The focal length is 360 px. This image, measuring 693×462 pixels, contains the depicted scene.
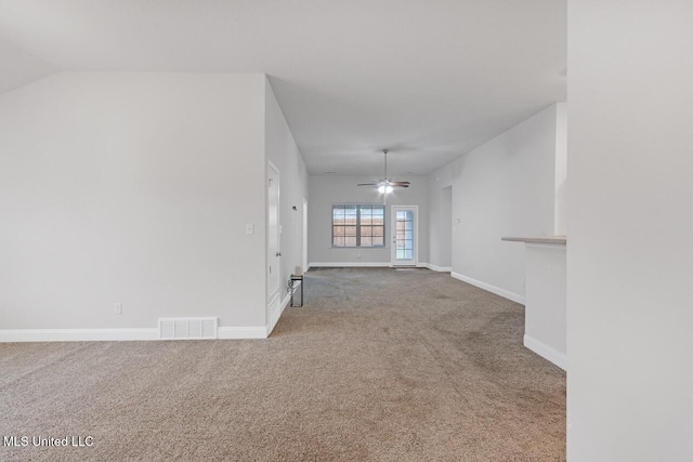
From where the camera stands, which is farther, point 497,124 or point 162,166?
point 497,124

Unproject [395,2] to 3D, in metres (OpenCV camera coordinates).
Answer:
(0.36, -1.69, 2.65)

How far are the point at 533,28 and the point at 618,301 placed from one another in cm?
273

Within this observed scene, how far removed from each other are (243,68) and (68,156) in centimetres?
209

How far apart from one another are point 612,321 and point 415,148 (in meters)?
6.73

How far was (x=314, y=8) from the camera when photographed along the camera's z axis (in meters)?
2.71

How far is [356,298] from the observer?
621cm

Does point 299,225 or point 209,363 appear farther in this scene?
point 299,225

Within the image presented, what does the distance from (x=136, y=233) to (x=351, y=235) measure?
8.02 m

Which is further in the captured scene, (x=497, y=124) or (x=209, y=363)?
(x=497, y=124)

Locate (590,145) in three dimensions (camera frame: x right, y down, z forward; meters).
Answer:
(0.91, -0.32, 1.34)

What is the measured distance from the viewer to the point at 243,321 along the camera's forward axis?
3896 mm

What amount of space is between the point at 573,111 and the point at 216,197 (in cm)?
338

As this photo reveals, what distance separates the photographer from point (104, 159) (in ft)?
12.6

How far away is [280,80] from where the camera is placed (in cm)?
411

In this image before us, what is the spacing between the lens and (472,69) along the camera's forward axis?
150 inches

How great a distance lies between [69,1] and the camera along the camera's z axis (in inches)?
103

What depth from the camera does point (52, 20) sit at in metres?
2.82

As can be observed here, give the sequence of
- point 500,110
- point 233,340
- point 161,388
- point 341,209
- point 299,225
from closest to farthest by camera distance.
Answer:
1. point 161,388
2. point 233,340
3. point 500,110
4. point 299,225
5. point 341,209

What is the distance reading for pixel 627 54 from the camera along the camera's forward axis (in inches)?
46.3

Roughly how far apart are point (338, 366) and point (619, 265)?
95.4 inches

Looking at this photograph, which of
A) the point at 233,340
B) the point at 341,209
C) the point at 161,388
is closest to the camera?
the point at 161,388

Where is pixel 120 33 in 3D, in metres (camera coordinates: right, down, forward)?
(-1.92, -1.69, 3.05)
